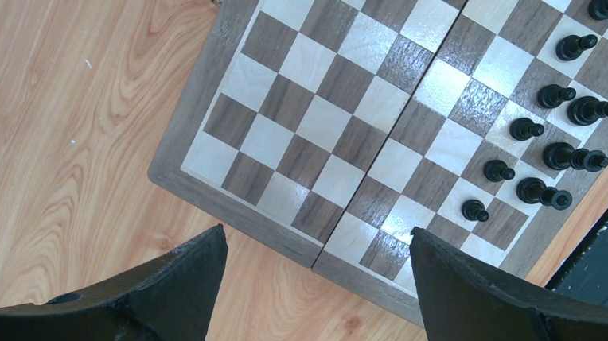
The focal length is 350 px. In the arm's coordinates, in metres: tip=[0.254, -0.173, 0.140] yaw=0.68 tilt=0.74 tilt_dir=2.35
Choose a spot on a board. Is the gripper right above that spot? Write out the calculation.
Board: at (375, 91)
Spot straight below the gripper: (331, 196)
Offset right in the picture ~ 0.029 m
Offset up in the picture ~ 0.074 m
Picture right, in the arm's axes = (cos(yaw), sin(yaw)) = (cos(0.68), sin(0.68)) = (0.778, 0.629)
Picture up, in the arm's axes = (-sin(yaw), cos(yaw)) = (-0.629, 0.778)
Move = offset right * picture right + offset up * picture up = 0.029 * (0.778, 0.629) + 0.074 * (-0.629, 0.778) = (-0.024, 0.076) m
New position = tip + move = (0.254, -0.173) + (-0.024, 0.076) = (0.230, -0.097) m
Length of the move = sqrt((-0.024)**2 + 0.076**2) = 0.080 m
Lined up (within 0.02 m)? 0.080 >= 0.02, so no
